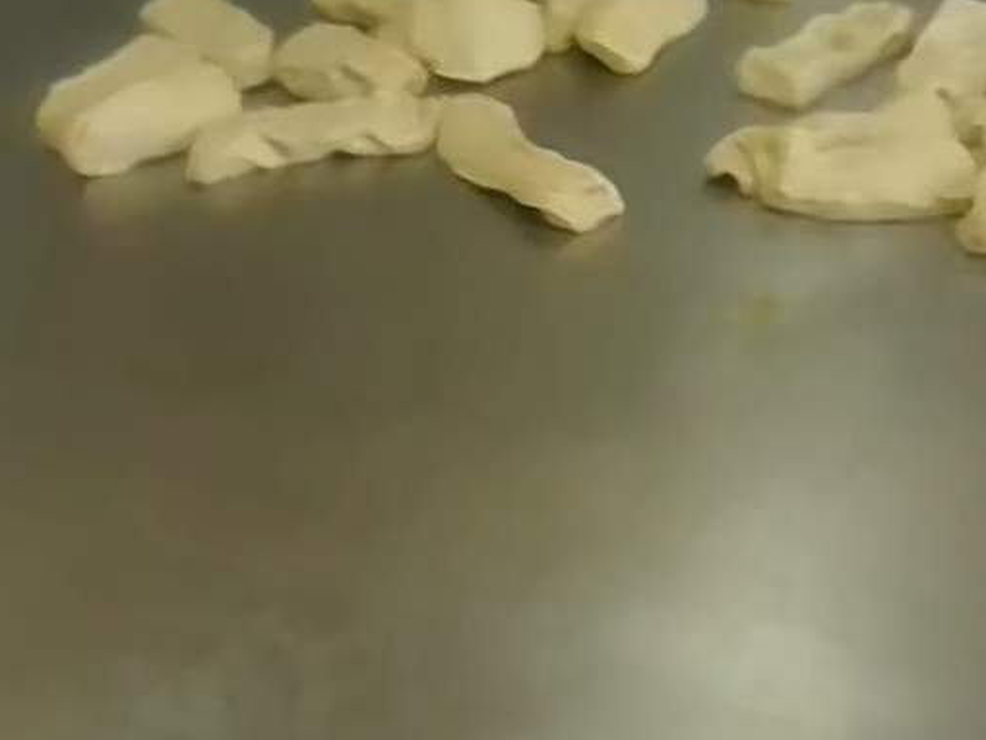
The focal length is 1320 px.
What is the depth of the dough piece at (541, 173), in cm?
70.4
